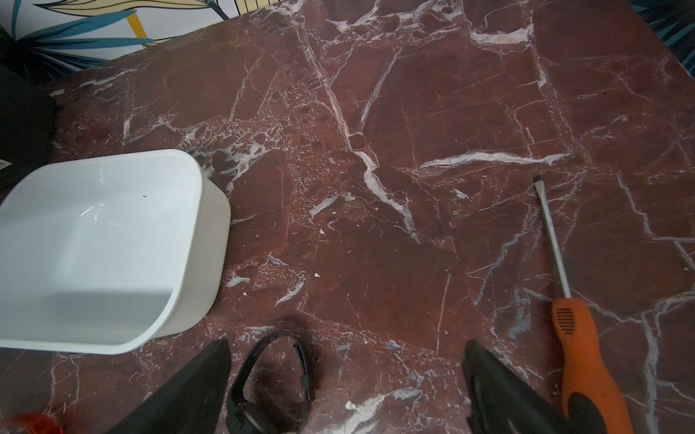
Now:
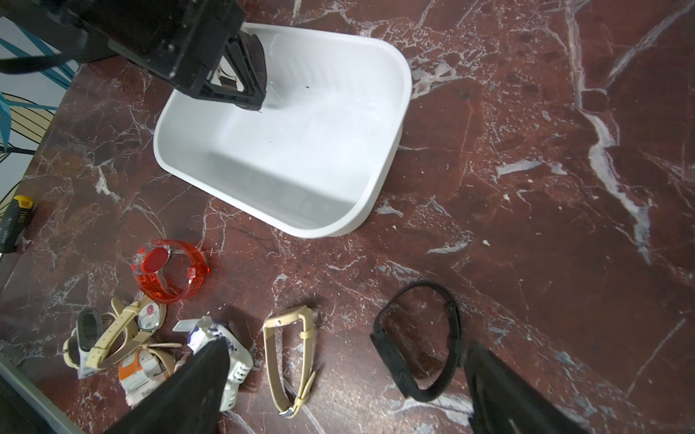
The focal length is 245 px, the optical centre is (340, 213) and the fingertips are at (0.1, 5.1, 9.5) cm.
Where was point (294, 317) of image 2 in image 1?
out of view
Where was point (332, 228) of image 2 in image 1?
[151, 329]
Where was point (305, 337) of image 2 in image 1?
out of view
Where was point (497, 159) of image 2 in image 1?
[308, 204]
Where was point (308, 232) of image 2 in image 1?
[136, 340]
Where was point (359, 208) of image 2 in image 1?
[174, 299]
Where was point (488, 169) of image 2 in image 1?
[304, 215]
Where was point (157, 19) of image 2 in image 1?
out of view
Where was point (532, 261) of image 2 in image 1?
[351, 275]
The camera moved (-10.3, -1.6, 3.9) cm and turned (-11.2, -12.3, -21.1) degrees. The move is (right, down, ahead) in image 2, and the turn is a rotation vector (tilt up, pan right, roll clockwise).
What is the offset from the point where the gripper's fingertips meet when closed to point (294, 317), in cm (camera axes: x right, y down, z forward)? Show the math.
Match in image 1: out of view, so can't triangulate
Depth by eye ≈ 20.3 cm
Right of the camera ≈ -3.8 cm
Down from the camera ≈ 8.0 cm
From the fingertips = (right, down, depth) - fingertips = (-3.8, 8.0, 20.3) - (0.1, 5.1, 9.5) = (-3.9, 2.9, 10.8) cm
Between the fingers? no
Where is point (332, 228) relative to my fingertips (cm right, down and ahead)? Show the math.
Match in image 1: (151, 329)
Lens distortion: small
With the camera's turn undone = (151, 329) rotated by (11.2, 12.3, 21.1) degrees = (214, 212)
Shift in x = 214 - 332 = -118 px
Pixels from centre = 214 - 340 = -126 px
Depth = (focal length · move right - pixels from centre · move ahead) / shift = (245 · (-10.3) - (-126) · 3.9) / (-118) = (-2523.5 - (-491.4)) / (-118) = -2032.1 / (-118) = 17.2 cm
Right of the camera = (x - centre x) · depth / focal length = (332 - 340) · 17.2 / 245 = -0.6 cm
Down from the camera = (y - centre y) · depth / focal length = (228 - 213) · 17.2 / 245 = 1.1 cm
From the fingertips = (right, down, depth) - fingertips = (-0.6, 1.1, 17.2) - (0.1, 5.1, 9.5) = (-0.7, -4.0, 7.7) cm
Between the fingers? no
